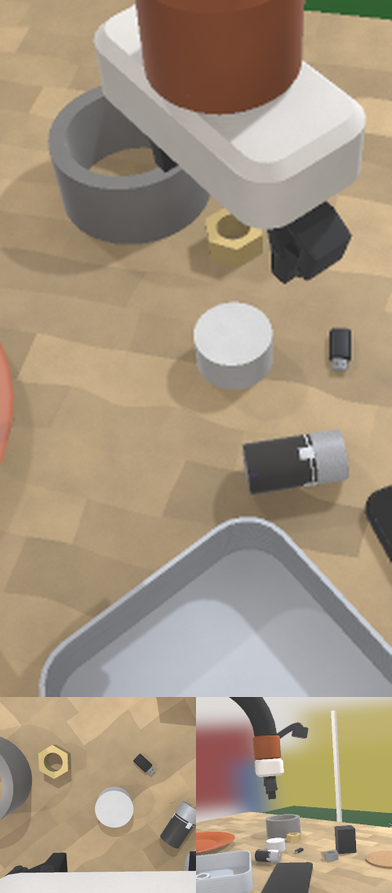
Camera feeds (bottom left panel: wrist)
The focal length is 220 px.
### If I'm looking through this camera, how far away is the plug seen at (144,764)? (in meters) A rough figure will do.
0.24 m

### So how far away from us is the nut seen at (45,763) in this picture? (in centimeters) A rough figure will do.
25 cm

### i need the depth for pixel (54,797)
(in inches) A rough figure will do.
10 in

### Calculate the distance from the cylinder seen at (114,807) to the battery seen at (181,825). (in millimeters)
77 mm

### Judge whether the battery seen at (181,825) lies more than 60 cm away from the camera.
No

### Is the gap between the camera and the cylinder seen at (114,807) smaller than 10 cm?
No

